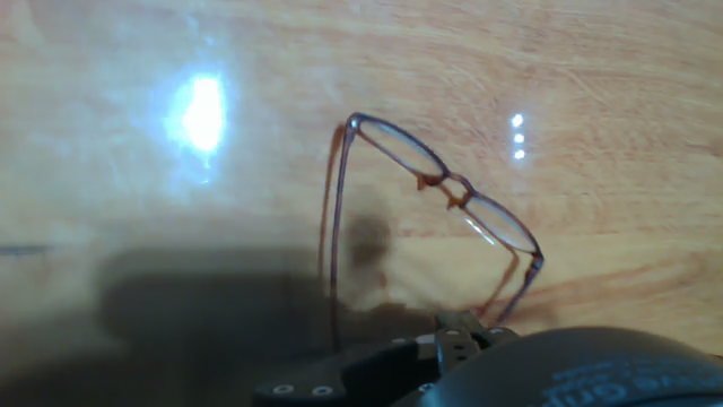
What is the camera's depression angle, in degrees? 70
